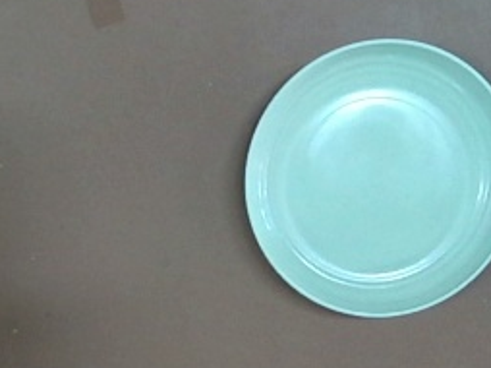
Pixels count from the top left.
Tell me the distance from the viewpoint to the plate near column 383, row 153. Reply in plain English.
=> It's 55.0 cm away.
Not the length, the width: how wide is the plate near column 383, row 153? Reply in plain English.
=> I'd say 19.9 cm.
